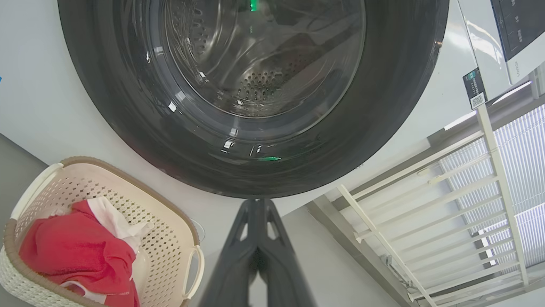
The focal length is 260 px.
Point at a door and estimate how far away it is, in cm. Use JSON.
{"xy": [396, 84], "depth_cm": 35.5}
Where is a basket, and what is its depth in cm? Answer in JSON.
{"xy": [172, 228], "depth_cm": 54.2}
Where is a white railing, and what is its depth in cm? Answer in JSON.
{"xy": [421, 191], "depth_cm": 165.7}
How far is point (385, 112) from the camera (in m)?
0.375
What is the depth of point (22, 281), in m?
0.289
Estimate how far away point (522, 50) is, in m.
0.394
